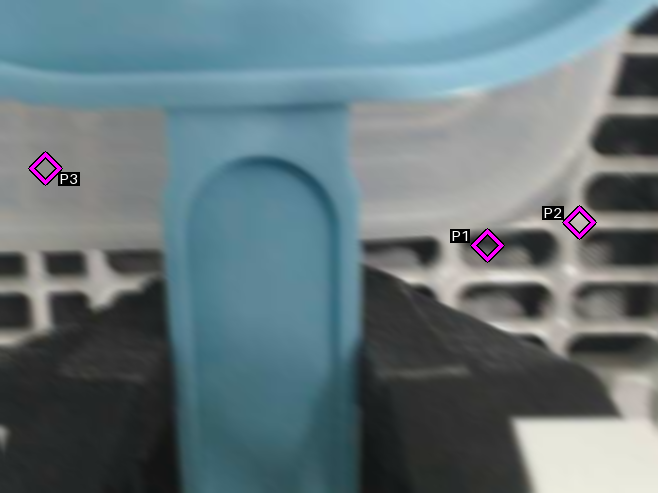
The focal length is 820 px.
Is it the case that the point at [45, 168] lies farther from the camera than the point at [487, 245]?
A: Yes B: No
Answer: B
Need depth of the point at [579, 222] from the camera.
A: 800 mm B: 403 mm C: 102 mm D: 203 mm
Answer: D
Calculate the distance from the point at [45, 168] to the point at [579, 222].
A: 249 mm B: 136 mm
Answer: B
